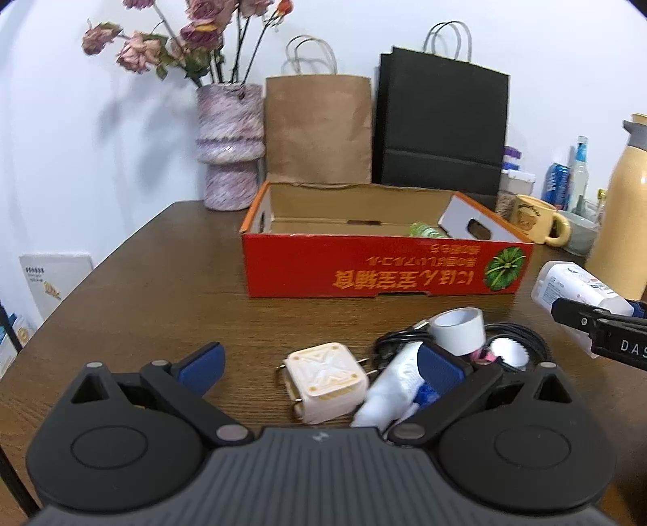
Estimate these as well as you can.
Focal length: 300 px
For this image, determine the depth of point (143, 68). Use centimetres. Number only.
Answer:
32.7
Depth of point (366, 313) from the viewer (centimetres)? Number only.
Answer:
28.6
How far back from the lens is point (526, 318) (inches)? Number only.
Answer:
11.0
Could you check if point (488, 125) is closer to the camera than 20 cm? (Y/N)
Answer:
N
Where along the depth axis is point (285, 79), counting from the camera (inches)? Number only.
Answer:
19.4
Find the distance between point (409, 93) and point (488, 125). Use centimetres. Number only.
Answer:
17.0
